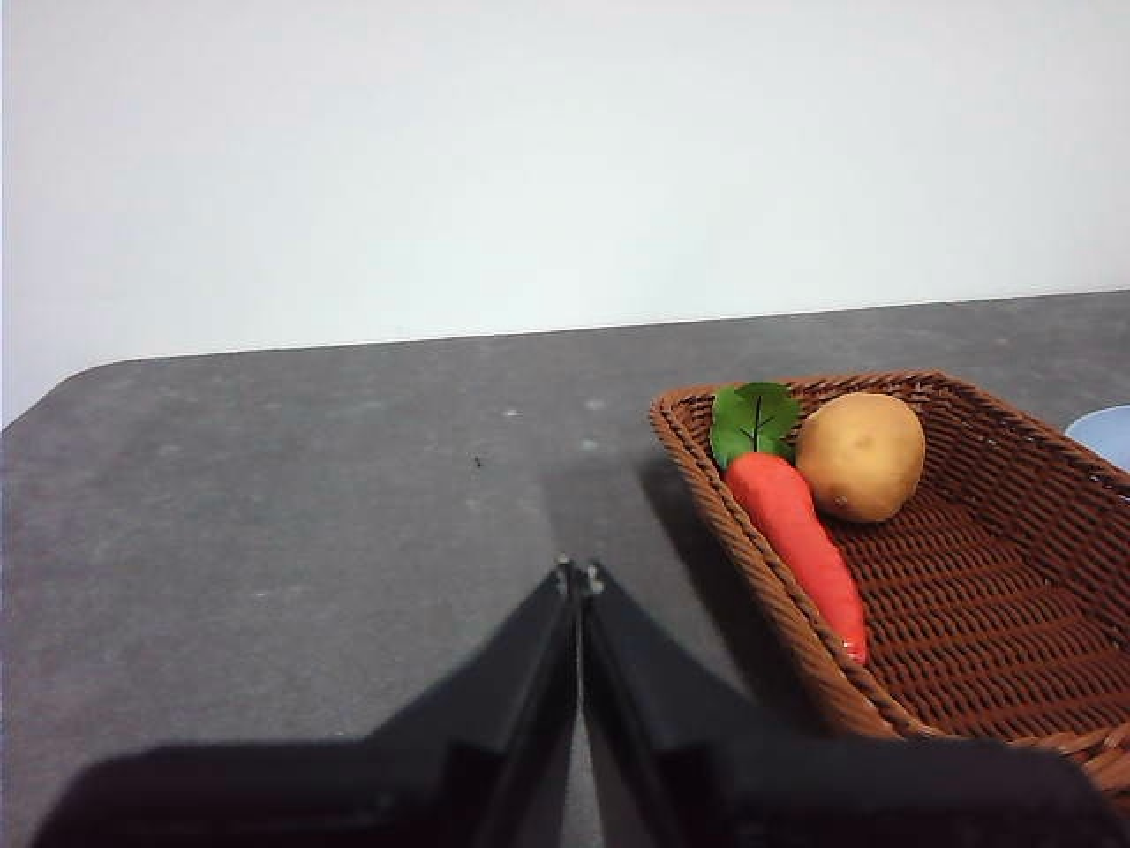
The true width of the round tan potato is 6 cm.
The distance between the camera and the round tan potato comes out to 39 cm.
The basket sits 37 cm from the camera.
